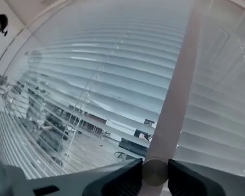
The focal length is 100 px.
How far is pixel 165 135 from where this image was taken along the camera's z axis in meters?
0.091

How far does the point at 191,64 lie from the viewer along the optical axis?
10.7 centimetres

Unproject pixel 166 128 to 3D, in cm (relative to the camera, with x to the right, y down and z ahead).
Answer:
(4.5, 3.2, 9.3)

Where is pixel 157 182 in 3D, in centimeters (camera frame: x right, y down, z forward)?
(3.0, 8.6, 7.5)

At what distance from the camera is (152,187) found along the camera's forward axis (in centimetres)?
7.7

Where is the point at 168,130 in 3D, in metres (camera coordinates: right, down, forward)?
(0.047, 0.034, 0.092)

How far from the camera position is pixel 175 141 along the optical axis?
0.085m

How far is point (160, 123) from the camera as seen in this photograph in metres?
0.097

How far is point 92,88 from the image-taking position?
201 mm

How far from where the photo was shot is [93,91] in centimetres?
19.7

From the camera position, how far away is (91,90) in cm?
20.1

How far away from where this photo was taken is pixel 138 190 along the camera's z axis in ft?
0.256

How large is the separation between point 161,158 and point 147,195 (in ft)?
0.158
